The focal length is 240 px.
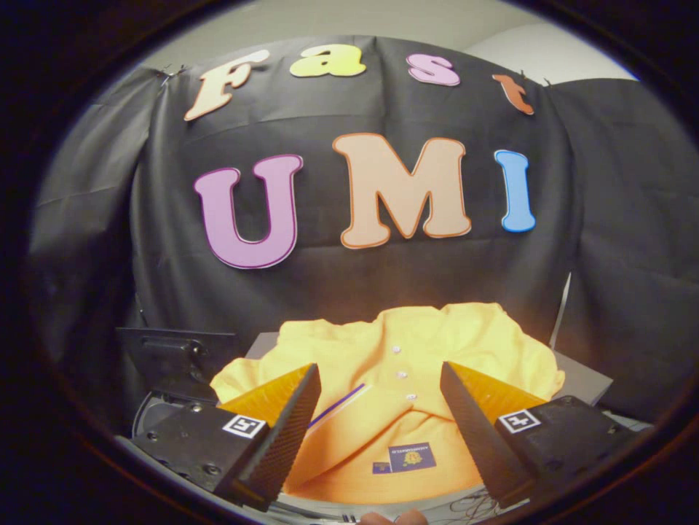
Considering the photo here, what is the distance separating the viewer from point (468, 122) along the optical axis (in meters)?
0.508

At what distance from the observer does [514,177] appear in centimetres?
54.1

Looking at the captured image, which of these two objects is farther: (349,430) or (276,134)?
(276,134)

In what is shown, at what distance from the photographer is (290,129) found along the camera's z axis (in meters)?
0.496

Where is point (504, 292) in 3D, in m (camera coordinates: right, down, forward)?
(0.467, 0.100, 0.607)

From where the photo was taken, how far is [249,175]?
51.9cm

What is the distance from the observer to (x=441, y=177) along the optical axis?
1.690ft

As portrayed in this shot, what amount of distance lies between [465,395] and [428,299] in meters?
0.530

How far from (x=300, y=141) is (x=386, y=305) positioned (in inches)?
20.38

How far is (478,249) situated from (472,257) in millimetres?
29

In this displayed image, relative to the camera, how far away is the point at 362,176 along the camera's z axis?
50.0 centimetres

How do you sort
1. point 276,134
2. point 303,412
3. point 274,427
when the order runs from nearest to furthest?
point 274,427
point 303,412
point 276,134

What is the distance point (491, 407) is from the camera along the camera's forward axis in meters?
0.071

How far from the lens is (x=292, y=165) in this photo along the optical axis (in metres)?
0.503

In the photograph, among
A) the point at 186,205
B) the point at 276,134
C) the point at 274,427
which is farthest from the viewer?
the point at 186,205

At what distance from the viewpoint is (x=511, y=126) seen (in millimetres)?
514

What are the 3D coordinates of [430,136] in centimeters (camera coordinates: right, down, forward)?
(19.3, -37.5, 50.7)

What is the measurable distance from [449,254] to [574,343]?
79.7 centimetres

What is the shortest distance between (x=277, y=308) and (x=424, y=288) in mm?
387

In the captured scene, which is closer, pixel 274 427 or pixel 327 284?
pixel 274 427

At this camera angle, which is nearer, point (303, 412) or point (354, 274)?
point (303, 412)

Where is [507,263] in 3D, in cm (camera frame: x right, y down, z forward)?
(46.2, -0.1, 59.1)

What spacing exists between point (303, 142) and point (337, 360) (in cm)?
53.7
